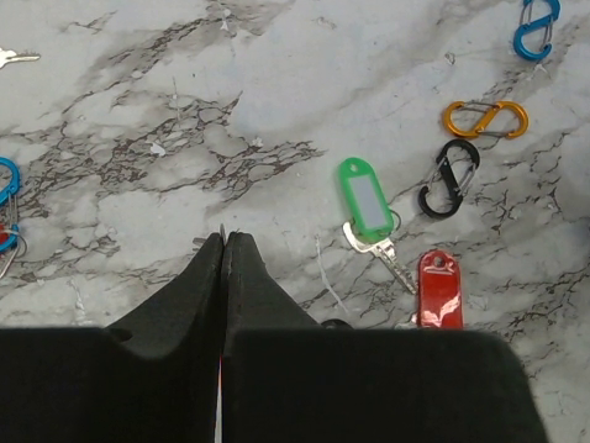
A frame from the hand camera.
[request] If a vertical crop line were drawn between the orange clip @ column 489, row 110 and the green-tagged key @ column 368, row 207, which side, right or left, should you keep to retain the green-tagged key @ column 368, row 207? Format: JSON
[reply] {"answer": "left"}
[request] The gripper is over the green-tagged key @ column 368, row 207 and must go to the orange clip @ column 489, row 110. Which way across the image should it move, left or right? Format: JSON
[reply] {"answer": "right"}
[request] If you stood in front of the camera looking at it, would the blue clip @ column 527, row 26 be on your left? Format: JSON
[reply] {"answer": "yes"}
